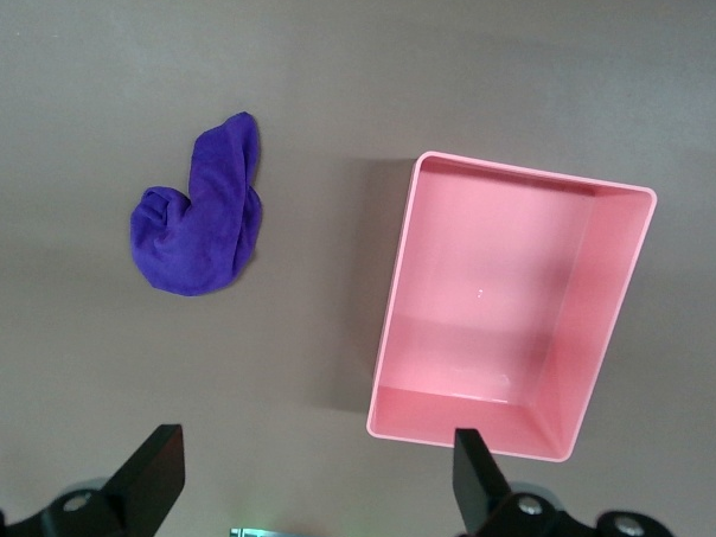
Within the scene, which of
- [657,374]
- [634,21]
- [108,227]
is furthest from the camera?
[657,374]

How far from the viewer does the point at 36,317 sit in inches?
23.38

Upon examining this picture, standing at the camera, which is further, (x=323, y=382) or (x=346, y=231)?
(x=323, y=382)

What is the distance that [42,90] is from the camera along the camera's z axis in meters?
0.519

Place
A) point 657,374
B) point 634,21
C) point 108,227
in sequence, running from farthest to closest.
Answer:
point 657,374, point 108,227, point 634,21

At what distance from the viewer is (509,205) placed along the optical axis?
553mm

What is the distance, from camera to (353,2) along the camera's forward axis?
0.495 metres

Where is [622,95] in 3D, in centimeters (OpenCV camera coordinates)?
(30.1, -19.7, 52.0)

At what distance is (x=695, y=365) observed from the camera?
0.610 metres

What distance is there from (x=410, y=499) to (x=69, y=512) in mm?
654

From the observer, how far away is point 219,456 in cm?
65.2

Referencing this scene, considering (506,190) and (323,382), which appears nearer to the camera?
(506,190)

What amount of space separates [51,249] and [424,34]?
20.47 inches

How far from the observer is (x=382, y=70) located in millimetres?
513

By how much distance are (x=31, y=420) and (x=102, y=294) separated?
8.99 inches

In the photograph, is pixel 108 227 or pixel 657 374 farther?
pixel 657 374

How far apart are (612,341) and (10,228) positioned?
0.783 meters

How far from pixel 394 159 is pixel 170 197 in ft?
0.877

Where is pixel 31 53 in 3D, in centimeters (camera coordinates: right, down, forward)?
(-36.8, -24.2, 50.9)

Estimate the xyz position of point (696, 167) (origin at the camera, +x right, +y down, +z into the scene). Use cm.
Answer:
(40.0, -11.9, 54.1)

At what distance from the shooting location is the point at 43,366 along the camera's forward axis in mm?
614

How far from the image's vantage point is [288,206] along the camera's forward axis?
55.6cm

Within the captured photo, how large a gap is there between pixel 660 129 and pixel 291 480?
662 millimetres
